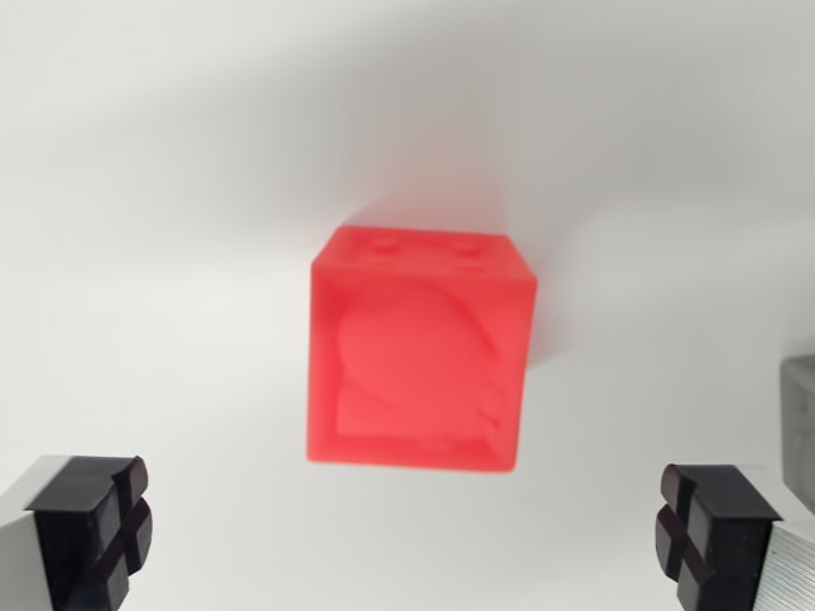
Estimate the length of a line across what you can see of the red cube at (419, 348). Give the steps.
True size ≈ 5.3 cm
Endpoints: (311, 341), (526, 355)
Apparent size = √((526 − 311)² + (355 − 341)²) = 215 px
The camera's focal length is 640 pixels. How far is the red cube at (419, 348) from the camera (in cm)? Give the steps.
Distance from the camera = focal length × true size ÷ apparent size = 640 × 5.3 ÷ 215 = 15.8 cm
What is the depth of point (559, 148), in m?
0.20
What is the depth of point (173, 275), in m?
0.21
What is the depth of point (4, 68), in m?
0.19
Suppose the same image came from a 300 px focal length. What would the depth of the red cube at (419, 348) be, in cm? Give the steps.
Distance from the camera = focal length × true size ÷ apparent size = 300 × 5.3 ÷ 215 = 7.4 cm
